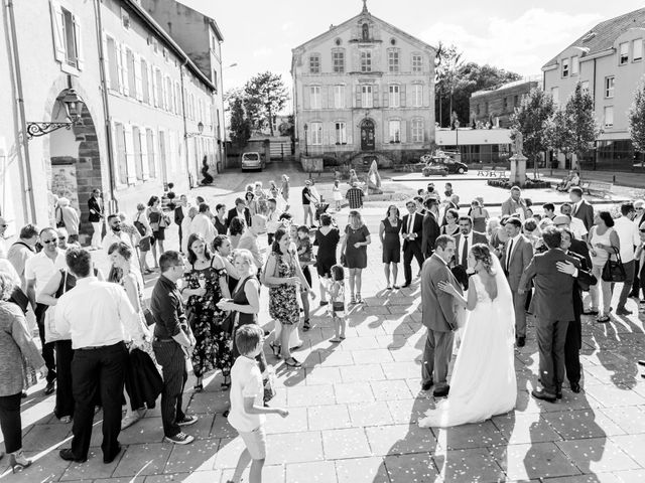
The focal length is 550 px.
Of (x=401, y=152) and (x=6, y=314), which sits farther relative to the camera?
(x=401, y=152)

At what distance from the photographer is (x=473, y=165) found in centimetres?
5050

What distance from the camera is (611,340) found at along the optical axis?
7785 mm

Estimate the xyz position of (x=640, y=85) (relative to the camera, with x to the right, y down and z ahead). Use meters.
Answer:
(18.28, -9.01, 31.88)

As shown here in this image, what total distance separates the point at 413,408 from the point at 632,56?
4159 centimetres

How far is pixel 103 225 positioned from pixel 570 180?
72.5 feet

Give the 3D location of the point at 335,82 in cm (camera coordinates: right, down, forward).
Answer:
(108, -1375, 4772)

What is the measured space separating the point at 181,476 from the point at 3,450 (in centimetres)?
192

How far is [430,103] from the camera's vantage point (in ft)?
160

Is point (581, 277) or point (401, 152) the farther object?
point (401, 152)

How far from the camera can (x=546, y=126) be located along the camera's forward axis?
33.2 metres

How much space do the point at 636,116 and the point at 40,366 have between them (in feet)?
101

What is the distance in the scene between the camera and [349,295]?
35.0 ft

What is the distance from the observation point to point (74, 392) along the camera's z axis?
4.96 metres

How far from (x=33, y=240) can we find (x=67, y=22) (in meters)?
10.2

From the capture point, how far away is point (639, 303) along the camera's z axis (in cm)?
940

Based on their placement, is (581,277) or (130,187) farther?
(130,187)

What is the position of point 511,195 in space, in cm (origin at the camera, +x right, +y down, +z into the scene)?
(391, -95, 1147)

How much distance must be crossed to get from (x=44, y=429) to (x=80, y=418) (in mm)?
1052

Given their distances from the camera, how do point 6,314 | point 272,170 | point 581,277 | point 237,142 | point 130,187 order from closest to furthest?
1. point 6,314
2. point 581,277
3. point 130,187
4. point 272,170
5. point 237,142

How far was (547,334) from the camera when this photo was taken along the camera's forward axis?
6.07 metres

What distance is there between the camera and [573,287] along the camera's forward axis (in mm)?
6098

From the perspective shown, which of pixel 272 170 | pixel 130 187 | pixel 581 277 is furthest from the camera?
pixel 272 170
